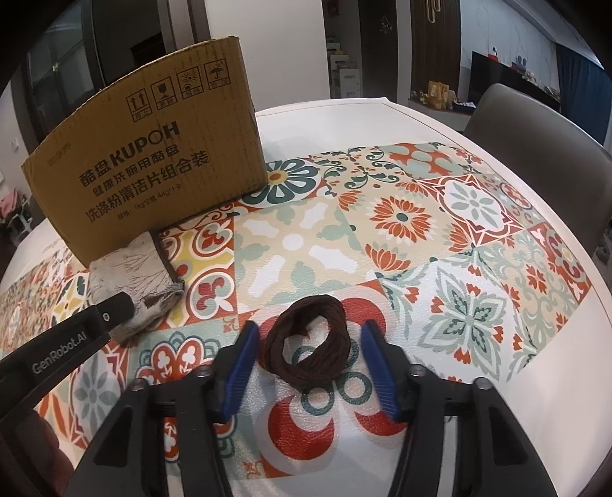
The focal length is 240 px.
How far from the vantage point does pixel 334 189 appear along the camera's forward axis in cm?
21.3

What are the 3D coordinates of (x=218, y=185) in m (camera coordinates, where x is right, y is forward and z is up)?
(-0.082, 0.194, 0.071)

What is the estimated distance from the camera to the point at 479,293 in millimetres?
130

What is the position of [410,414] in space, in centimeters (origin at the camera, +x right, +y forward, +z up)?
(3.4, 6.1, -5.0)

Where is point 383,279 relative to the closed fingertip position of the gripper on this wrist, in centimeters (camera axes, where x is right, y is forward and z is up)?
(4.6, 1.7, 2.6)

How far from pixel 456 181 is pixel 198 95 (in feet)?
0.858

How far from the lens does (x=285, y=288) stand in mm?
149

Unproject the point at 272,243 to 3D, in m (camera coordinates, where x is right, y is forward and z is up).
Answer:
(-0.028, 0.175, 0.015)

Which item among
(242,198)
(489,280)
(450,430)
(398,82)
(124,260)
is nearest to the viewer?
(450,430)

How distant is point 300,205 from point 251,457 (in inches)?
7.45

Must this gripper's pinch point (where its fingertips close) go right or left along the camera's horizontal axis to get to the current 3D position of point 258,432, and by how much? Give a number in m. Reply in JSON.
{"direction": "left", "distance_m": 0.027}

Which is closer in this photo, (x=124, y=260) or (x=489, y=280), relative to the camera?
(x=489, y=280)

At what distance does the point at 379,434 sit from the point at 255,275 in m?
0.124

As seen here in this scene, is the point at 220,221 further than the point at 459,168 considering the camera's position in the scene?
No

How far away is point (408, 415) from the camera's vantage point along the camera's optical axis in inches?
2.43

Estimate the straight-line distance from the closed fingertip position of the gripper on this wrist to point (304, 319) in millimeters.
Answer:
6

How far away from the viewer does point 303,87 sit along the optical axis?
41.26 inches

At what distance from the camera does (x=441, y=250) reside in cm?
15.6

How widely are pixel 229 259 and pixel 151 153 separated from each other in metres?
0.112

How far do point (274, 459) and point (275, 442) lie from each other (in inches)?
0.40

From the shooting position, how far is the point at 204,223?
20.1 centimetres

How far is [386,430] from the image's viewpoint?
0.090m

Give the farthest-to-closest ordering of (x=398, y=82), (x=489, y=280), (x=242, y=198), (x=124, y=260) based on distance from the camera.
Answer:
(x=398, y=82) → (x=242, y=198) → (x=124, y=260) → (x=489, y=280)

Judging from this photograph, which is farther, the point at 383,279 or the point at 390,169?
the point at 390,169

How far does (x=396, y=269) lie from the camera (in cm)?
15.0

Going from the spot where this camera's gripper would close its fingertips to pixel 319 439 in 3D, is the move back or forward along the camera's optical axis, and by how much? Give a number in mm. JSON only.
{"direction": "back", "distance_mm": 38}

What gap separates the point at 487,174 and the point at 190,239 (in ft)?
1.146
